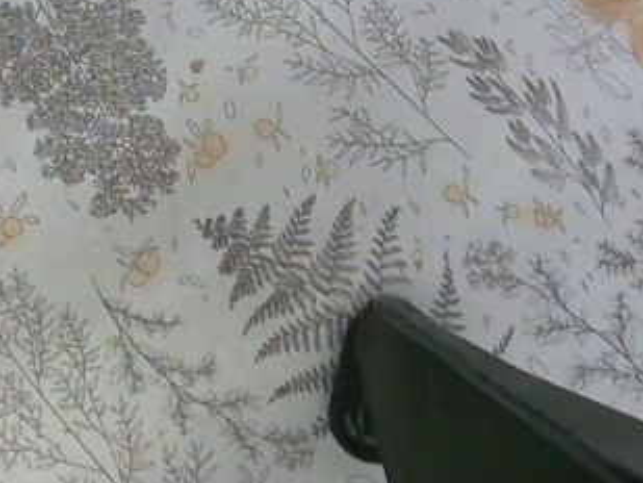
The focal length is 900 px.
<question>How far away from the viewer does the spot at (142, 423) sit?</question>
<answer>38 centimetres</answer>
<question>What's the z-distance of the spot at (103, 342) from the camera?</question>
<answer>38 centimetres</answer>
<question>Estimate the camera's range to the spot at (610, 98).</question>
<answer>45 centimetres</answer>
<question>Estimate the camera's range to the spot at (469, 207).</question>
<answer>42 centimetres</answer>
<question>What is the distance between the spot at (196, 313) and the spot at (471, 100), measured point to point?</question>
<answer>16 centimetres</answer>
